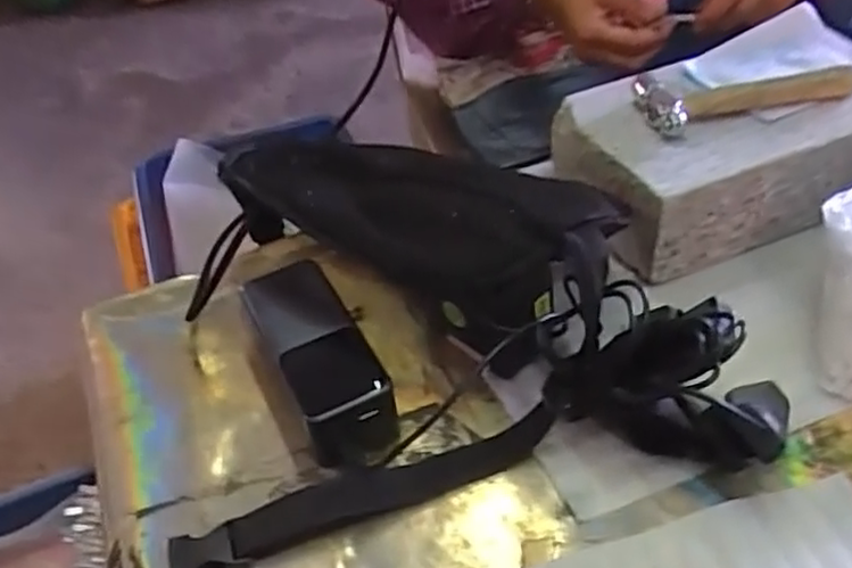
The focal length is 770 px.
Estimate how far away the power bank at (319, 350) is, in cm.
47.3
